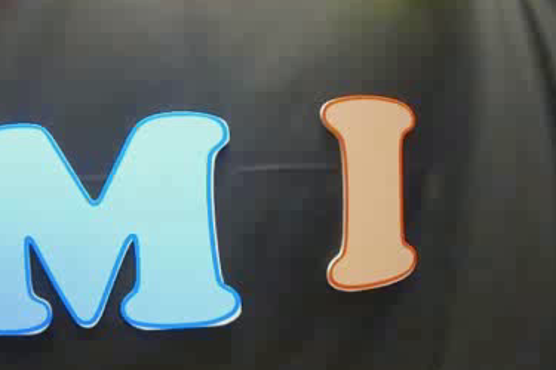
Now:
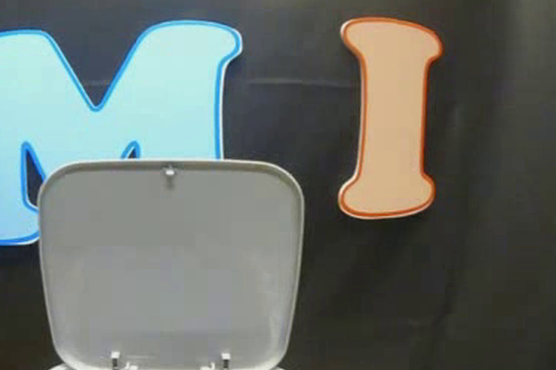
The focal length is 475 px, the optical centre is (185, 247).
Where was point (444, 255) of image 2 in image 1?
[430, 313]
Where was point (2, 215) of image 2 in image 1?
[8, 306]
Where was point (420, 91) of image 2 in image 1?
[396, 163]
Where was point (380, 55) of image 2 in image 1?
[357, 133]
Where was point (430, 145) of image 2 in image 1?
[409, 214]
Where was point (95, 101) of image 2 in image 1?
[93, 196]
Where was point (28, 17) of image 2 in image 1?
[24, 108]
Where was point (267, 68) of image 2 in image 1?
[254, 155]
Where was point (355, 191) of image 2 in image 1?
[341, 266]
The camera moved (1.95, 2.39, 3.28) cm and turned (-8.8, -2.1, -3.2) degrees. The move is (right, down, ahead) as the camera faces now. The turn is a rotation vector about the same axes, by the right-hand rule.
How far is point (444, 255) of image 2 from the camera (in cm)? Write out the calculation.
In image 1: (430, 313)
Lens distortion: too large to triangulate
Depth by eye ≈ 60.4 cm
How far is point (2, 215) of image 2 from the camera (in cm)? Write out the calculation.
In image 1: (8, 306)
Lens distortion: too large to triangulate
Depth by eye ≈ 55.1 cm
